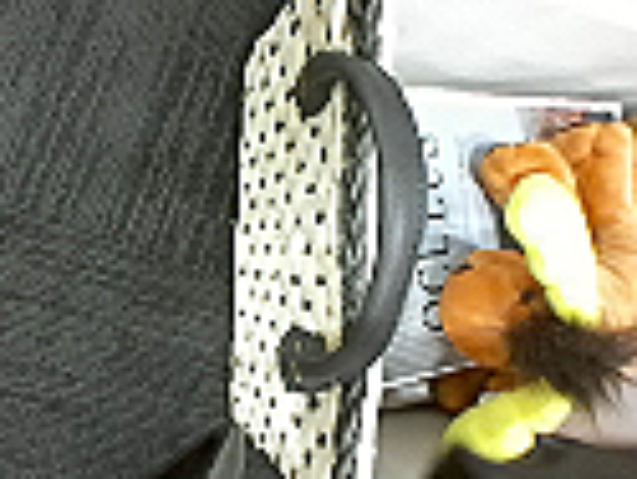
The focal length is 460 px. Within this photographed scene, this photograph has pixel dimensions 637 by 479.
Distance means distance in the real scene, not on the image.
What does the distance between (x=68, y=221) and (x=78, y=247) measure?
0.017m

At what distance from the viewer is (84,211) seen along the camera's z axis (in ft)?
0.950

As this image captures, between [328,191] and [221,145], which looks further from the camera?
[221,145]

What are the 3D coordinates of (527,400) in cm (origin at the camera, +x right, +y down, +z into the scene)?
(9.9, 7.6, 21.8)

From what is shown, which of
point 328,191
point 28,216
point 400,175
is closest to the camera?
point 400,175

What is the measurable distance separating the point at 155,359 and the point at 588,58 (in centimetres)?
36.2

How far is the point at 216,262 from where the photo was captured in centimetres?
32.7

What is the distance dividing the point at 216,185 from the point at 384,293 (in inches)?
8.57

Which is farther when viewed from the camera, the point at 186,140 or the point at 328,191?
the point at 186,140

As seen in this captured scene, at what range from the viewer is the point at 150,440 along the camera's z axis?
0.301 metres

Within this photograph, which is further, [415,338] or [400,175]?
[415,338]

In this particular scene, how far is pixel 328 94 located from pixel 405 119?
0.245 ft

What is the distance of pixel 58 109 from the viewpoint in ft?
0.935

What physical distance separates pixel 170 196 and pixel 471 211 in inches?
7.94

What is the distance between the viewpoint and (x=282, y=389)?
236mm

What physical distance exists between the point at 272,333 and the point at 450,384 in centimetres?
13.0

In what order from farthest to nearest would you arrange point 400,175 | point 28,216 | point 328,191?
point 28,216
point 328,191
point 400,175

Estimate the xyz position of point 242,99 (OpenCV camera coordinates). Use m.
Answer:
(-0.057, -0.104, 0.341)

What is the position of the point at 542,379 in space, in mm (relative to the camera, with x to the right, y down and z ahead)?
(103, 65, 212)

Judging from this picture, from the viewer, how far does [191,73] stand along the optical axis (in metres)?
0.324

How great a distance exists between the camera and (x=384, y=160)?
138 millimetres

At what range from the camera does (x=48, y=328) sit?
27.7 cm

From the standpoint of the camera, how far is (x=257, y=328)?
285 mm
